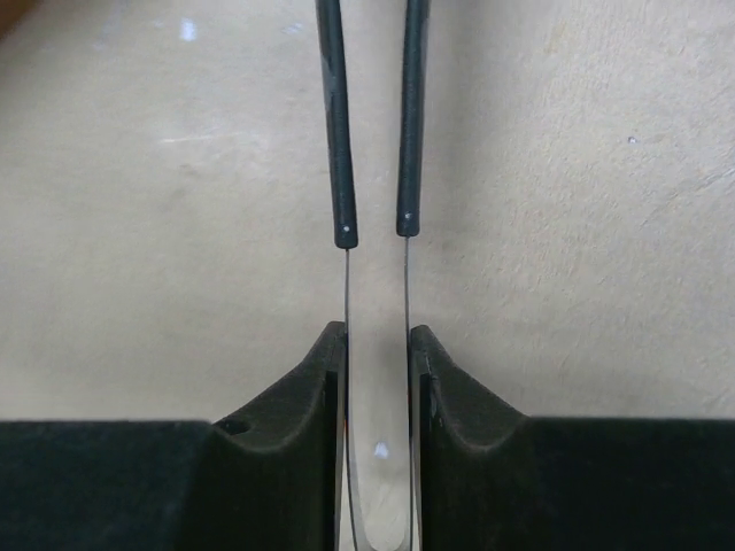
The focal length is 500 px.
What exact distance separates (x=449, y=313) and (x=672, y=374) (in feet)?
0.26

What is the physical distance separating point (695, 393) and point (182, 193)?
0.638ft

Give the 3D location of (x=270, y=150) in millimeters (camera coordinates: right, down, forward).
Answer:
(-34, -43, 174)

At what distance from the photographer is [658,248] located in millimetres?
160

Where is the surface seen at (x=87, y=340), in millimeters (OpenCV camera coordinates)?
(-109, 25, 197)

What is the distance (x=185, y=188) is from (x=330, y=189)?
0.05 m

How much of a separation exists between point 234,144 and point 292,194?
0.03 m

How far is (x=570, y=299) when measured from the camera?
167 millimetres

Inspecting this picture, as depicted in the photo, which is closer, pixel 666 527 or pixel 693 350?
pixel 666 527

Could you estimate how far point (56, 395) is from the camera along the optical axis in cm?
20.3

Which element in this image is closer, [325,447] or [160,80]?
[325,447]

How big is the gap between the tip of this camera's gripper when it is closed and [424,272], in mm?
34

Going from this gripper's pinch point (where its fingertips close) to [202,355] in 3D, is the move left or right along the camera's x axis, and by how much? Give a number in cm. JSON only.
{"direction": "left", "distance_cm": 6.7}

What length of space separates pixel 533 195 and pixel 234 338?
11.9cm

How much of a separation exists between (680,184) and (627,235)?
23 mm

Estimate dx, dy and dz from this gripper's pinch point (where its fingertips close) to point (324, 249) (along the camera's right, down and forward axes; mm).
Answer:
(-19, -27, 28)

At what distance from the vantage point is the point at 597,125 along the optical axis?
157mm

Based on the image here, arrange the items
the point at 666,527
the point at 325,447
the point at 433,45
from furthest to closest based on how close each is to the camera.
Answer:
the point at 433,45, the point at 325,447, the point at 666,527

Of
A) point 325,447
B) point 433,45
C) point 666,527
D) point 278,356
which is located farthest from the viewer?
point 278,356

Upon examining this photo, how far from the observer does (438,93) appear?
16.3 cm

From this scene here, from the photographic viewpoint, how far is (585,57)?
0.508 feet

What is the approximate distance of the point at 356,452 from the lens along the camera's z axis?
0.616ft

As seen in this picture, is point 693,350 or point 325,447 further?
point 693,350

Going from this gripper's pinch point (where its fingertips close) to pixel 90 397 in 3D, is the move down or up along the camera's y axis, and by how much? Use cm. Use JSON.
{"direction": "down", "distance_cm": 3.1}

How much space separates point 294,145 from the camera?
17.3 cm

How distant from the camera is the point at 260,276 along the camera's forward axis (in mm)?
182

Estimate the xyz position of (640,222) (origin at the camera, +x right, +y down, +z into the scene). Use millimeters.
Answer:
(90, -18, 160)
